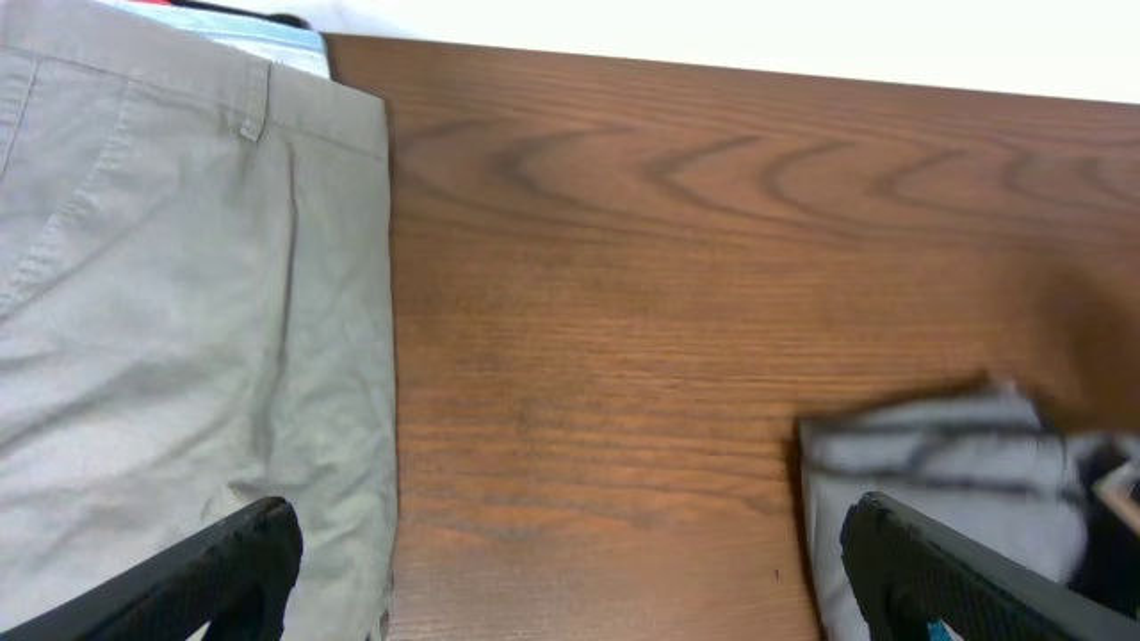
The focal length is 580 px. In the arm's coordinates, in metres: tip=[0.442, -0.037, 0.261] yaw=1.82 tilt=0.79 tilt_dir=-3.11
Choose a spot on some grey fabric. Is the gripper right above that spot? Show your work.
Grey fabric: at (196, 300)
Spot straight below the gripper: (476, 512)
Error right in the image ≈ -0.158 m
Error up in the image ≈ 0.106 m
Image right, in the arm's axes = (cos(yaw), sin(yaw)) = (cos(1.82), sin(1.82)) = (-0.247, 0.969)
Image up, in the arm's axes = (-sin(yaw), cos(yaw)) = (-0.969, -0.247)
Move = error right × image right + error up × image up = -0.158 × (-0.247, 0.969) + 0.106 × (-0.969, -0.247) = (-0.064, -0.179) m
Goal = tip + move = (0.442, -0.037) + (-0.064, -0.179) = (0.378, -0.216) m
Length of the move = √((-0.064)² + (-0.179)²) = 0.190 m
Lined up (within 0.02 m)? 0.190 ≥ 0.02, so no
